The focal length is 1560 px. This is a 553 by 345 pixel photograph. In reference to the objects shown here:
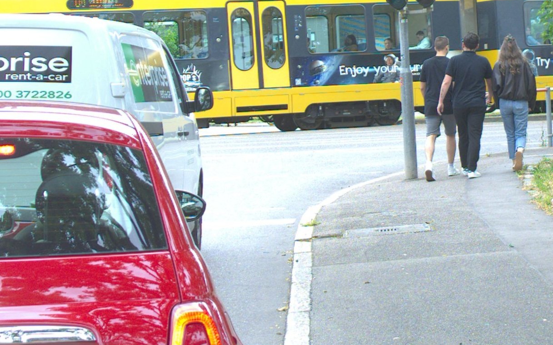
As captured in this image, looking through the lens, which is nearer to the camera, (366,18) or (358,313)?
(358,313)

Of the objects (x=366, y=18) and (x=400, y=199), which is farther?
(x=366, y=18)

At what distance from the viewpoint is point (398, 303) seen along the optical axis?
32.6 feet

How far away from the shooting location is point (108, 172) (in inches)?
176

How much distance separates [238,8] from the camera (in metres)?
35.4

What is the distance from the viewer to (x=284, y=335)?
373 inches

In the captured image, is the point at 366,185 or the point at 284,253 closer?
the point at 284,253

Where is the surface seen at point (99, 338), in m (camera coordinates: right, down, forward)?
(-0.47, 0.44, 4.19)

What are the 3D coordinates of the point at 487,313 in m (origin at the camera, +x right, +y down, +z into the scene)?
(1.26, 0.84, 9.29)

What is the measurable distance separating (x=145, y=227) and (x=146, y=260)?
32cm

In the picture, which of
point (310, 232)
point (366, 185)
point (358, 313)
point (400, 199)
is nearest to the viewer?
point (358, 313)

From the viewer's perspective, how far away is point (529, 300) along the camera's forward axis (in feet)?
31.8

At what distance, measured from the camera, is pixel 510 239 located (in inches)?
496

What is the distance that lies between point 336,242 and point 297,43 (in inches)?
891

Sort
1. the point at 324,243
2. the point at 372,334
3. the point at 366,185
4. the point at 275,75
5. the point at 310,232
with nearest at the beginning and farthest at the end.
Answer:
1. the point at 372,334
2. the point at 324,243
3. the point at 310,232
4. the point at 366,185
5. the point at 275,75

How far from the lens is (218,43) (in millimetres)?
35324

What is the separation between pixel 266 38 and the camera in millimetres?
38191

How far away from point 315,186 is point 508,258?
897cm

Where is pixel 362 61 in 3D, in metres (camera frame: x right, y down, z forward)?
(2.00, -2.57, 36.23)

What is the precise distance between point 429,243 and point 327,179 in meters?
8.71

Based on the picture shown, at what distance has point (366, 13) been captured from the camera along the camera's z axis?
119ft

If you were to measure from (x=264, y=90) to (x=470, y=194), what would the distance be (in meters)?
18.9

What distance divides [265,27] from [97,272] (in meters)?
33.9
